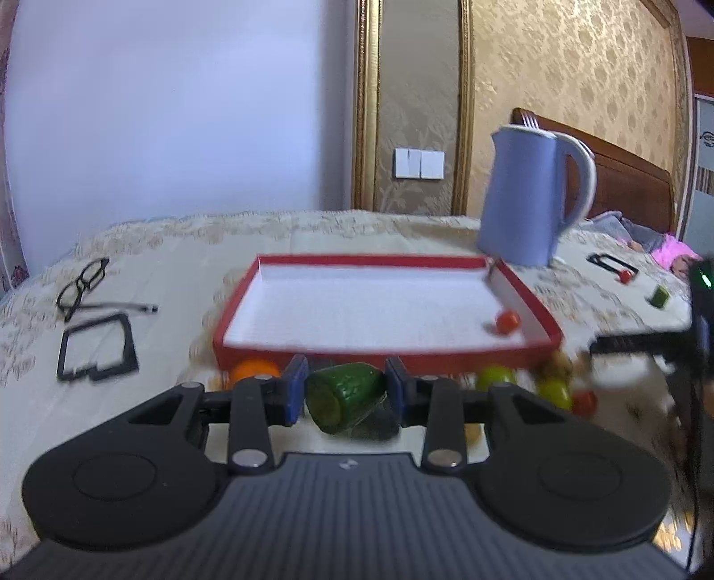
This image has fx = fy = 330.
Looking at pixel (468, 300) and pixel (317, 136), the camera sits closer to pixel (468, 300).
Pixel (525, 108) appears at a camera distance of 1027 millimeters.
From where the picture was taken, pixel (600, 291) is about 419 millimeters away.
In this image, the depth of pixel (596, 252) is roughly 592 millimeters.
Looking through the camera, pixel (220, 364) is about 252 millimeters away.
